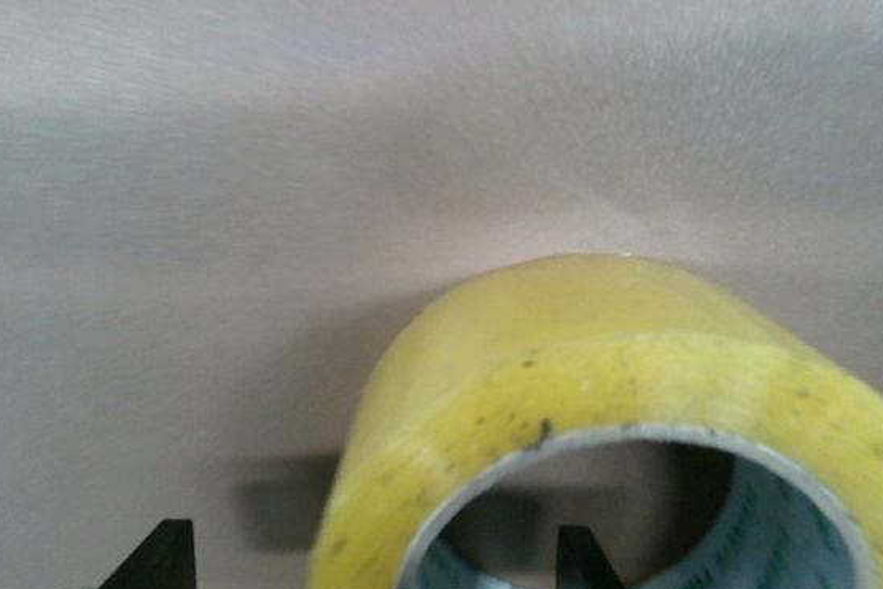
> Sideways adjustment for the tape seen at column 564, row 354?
Right: 3 centimeters
